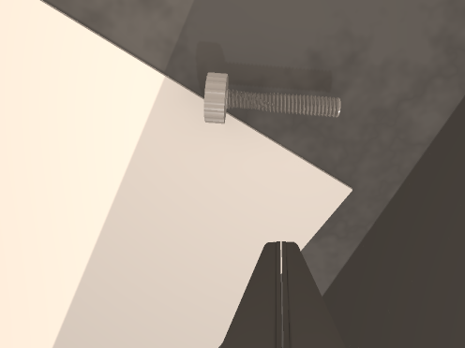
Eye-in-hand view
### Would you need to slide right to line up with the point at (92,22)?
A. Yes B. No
B. No

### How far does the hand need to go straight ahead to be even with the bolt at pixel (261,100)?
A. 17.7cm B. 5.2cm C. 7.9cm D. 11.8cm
D. 11.8cm

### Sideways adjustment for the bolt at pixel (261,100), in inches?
Left by 0.4in.

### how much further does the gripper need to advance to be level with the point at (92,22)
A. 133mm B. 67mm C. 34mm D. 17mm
A. 133mm

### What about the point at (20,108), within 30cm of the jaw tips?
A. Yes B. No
A. Yes

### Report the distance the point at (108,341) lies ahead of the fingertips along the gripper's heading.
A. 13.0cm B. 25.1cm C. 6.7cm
A. 13.0cm

